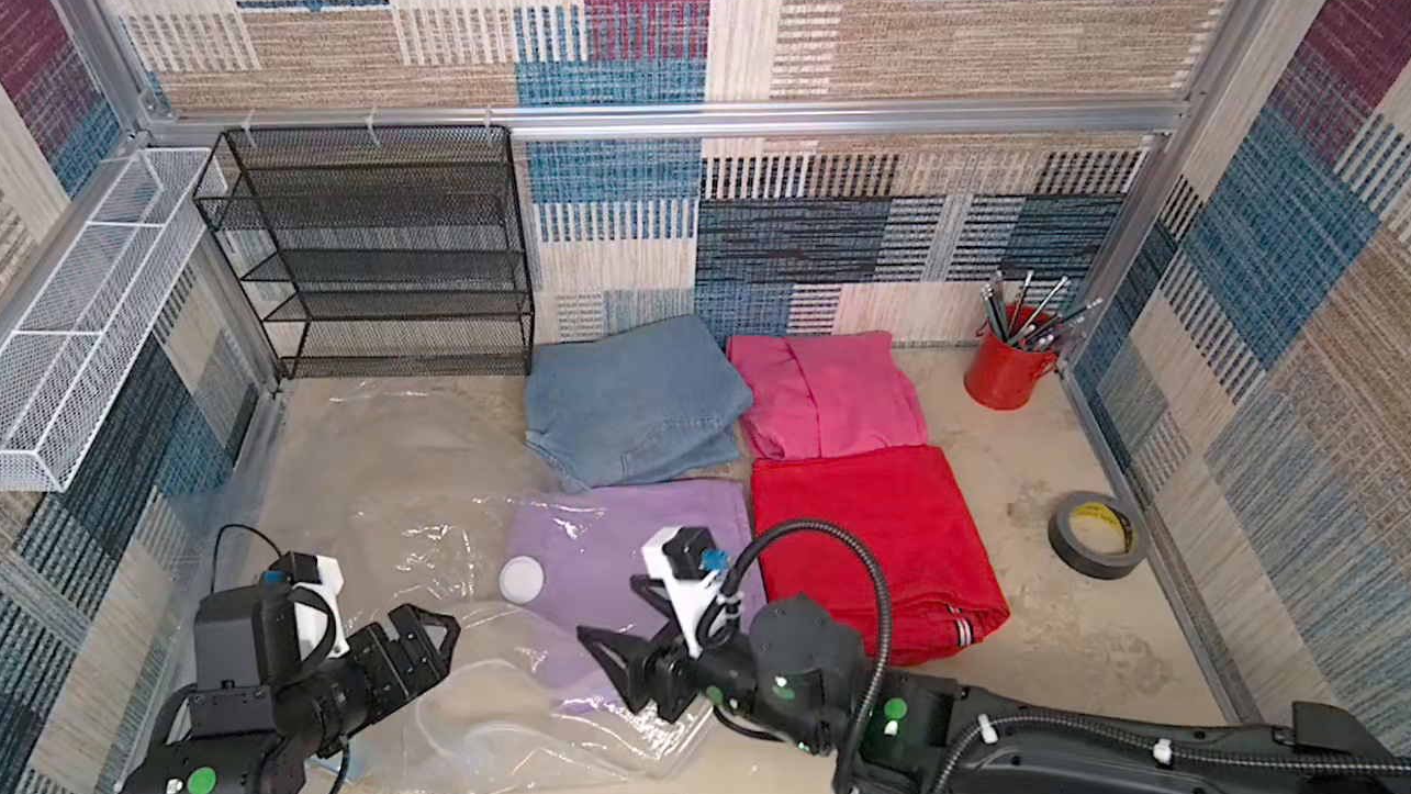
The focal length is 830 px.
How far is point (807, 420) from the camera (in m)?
1.077
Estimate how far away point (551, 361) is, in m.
1.132
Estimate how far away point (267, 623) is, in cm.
53.6
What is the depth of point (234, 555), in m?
1.043
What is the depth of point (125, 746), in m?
0.917
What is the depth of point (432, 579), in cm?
95.5
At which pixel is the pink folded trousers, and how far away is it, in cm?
(809, 397), 109.7 cm
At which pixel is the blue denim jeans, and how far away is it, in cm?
(660, 400), 111.6 cm
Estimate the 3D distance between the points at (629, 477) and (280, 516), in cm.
44.9
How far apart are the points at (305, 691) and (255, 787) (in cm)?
11.5
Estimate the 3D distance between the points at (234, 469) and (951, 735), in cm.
101.8
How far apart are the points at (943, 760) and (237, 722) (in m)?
0.443
